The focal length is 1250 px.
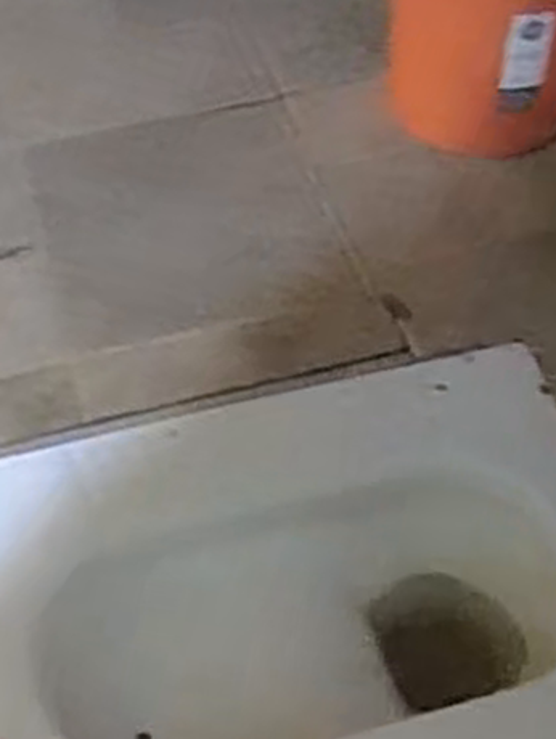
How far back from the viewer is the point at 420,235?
1.250 m

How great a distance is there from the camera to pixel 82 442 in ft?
3.493

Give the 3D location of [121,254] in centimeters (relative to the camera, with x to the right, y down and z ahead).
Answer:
(-15.5, -11.3, 122.2)

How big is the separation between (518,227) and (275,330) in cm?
26.8

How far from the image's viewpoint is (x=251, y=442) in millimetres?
1076

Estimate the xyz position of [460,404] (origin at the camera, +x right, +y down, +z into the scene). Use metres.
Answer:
(0.158, 0.029, 1.107)

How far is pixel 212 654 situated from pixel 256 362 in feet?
0.834

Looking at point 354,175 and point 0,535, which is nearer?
point 0,535

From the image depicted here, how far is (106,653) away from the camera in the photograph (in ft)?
3.389

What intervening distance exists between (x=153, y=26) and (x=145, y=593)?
0.724 metres

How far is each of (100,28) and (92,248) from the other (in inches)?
14.48

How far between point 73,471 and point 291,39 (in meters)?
0.633

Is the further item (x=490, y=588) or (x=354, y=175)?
(x=354, y=175)

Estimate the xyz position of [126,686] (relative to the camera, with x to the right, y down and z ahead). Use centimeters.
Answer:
(-12.3, 25.4, 103.3)

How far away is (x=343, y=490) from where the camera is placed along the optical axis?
1.088 meters

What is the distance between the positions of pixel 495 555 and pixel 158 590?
0.938 ft

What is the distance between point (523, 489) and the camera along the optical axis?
3.505 feet

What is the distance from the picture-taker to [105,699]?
3.356 ft

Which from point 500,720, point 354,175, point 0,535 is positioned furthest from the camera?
point 354,175

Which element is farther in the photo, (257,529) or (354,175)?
(354,175)

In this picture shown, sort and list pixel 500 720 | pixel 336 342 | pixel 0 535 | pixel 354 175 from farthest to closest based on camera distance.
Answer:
pixel 354 175, pixel 336 342, pixel 0 535, pixel 500 720

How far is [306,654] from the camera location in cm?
108.7

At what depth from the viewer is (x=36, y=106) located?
133.0 cm
